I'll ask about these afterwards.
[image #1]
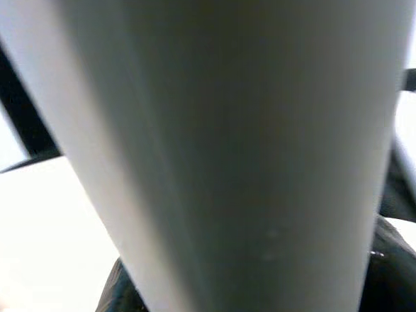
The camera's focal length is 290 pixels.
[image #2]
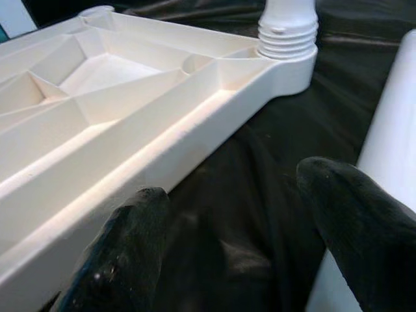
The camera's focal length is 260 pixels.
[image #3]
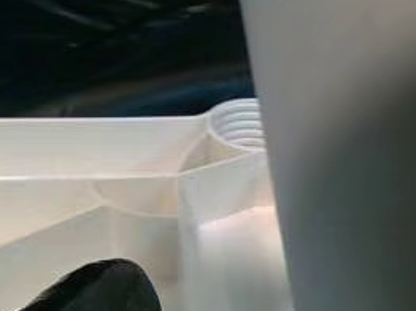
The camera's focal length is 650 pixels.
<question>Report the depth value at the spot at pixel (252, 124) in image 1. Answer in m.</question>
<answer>0.044 m</answer>
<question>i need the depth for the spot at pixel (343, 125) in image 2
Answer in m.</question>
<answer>0.199 m</answer>
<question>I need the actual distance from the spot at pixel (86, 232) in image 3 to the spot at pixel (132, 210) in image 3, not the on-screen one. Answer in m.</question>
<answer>0.019 m</answer>
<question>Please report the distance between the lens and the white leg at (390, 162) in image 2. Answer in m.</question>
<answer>0.143 m</answer>
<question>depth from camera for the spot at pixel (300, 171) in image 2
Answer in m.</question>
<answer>0.103 m</answer>
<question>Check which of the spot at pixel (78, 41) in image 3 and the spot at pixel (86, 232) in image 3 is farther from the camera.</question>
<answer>the spot at pixel (78, 41) in image 3</answer>
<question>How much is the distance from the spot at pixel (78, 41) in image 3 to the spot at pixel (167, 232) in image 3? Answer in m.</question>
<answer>0.255 m</answer>
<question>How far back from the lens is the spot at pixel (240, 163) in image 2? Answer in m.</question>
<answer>0.178 m</answer>
